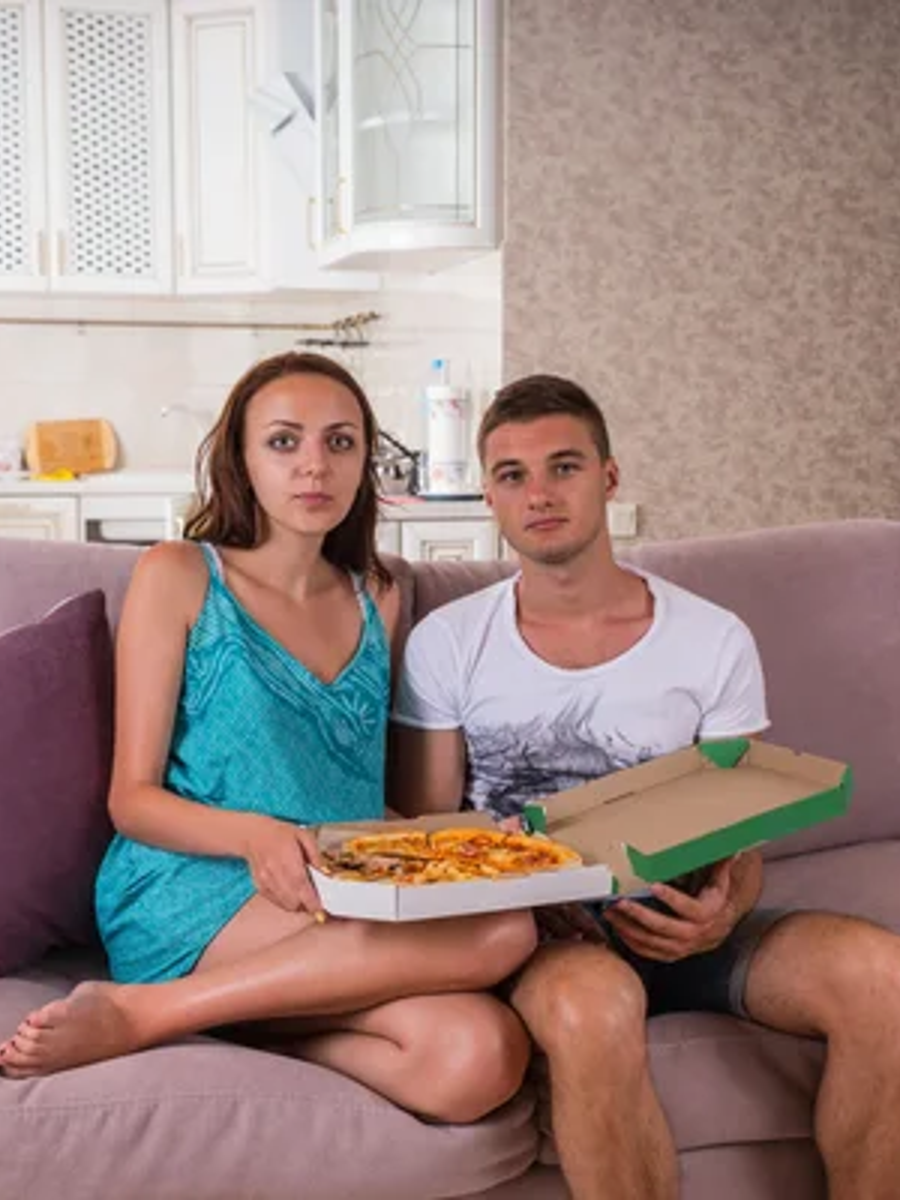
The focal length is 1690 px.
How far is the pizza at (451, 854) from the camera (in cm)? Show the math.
Edges: (323, 869), (573, 851)
True span ≈ 25.0 cm
Apparent span = sqrt((573 - 323)^2 + (869 - 851)^2) = 251 px
Distance from the camera = focal length * true span / apparent span = 1690 * 25.0 / 251 = 168.3 cm
